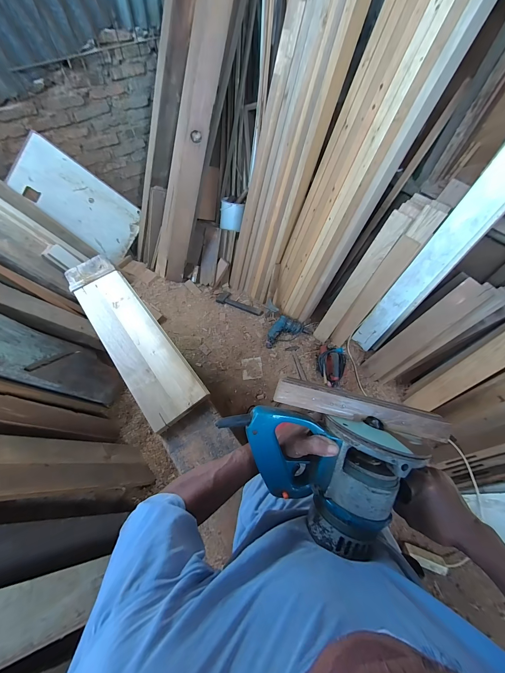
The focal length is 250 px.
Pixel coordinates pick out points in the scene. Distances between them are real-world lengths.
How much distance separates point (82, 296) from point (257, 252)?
987 millimetres

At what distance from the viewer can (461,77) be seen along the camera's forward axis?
0.95 meters

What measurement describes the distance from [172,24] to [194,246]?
100.7 centimetres

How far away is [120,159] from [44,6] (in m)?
0.61

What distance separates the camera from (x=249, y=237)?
1549 mm

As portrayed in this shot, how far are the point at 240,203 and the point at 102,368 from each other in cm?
130.5

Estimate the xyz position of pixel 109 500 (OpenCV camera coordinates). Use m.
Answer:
(-0.541, 0.620, 0.946)

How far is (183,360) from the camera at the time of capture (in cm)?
82.6

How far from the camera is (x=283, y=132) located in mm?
1152

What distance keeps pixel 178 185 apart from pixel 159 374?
118.5cm

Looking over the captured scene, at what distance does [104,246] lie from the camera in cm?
170.9

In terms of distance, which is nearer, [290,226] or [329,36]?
[329,36]

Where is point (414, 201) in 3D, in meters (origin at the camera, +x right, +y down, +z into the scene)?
(0.766, -0.640, 1.185)

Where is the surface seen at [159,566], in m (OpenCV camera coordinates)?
(-0.088, 0.219, 0.239)

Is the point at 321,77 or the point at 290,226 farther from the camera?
the point at 290,226

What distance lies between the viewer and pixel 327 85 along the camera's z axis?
0.95 metres

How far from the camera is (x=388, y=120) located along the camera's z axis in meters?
0.93

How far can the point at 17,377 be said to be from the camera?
911 millimetres

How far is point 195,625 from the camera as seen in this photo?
18.7 centimetres

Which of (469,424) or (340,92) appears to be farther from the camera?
(469,424)

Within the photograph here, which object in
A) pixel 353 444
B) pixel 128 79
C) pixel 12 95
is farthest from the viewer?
pixel 128 79

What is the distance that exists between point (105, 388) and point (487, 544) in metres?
1.41

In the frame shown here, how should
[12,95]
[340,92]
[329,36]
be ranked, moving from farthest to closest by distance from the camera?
[12,95] > [340,92] > [329,36]
